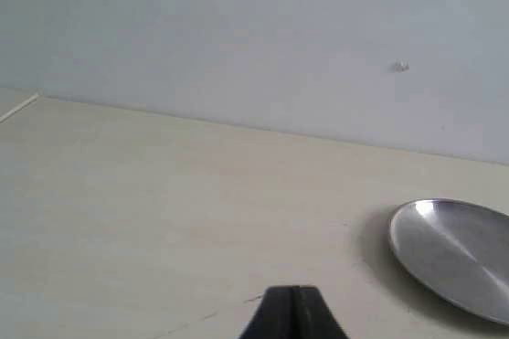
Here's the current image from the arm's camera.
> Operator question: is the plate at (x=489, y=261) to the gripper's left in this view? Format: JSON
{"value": false}
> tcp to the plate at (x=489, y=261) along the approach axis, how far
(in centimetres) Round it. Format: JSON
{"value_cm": 33}
